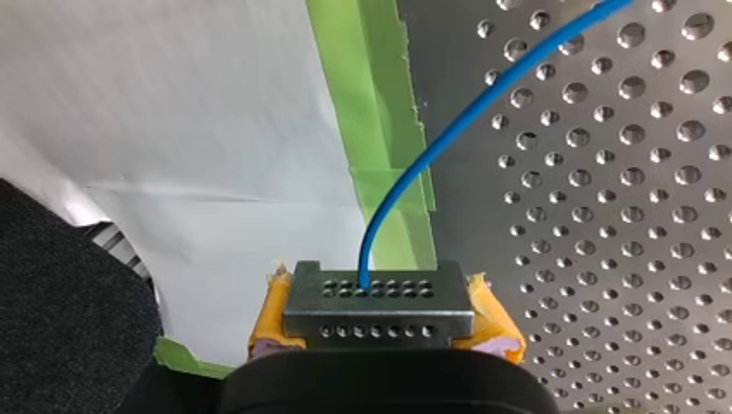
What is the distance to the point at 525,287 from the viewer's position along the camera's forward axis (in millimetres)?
283

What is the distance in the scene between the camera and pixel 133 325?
0.457m

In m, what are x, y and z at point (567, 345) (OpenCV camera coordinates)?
(0.113, 0.071, 0.296)

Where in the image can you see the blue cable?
(365, 250)

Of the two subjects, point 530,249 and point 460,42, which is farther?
point 530,249

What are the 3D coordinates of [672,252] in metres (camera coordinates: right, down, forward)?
(0.137, 0.014, 0.235)

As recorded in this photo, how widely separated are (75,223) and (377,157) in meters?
0.326

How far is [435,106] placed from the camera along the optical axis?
0.757 feet

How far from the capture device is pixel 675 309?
255 millimetres

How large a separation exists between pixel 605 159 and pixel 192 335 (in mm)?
402

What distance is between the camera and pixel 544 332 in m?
0.296

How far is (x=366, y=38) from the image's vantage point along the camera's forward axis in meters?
0.223

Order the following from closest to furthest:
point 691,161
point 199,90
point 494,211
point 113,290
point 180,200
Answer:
1. point 691,161
2. point 494,211
3. point 199,90
4. point 180,200
5. point 113,290

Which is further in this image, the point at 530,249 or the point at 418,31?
the point at 530,249

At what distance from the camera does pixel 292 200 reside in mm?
311

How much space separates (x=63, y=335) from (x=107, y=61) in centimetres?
23.5

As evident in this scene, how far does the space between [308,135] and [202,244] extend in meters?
0.167

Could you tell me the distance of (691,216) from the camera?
0.726 feet

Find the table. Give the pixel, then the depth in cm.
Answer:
(606, 259), 24.9 cm
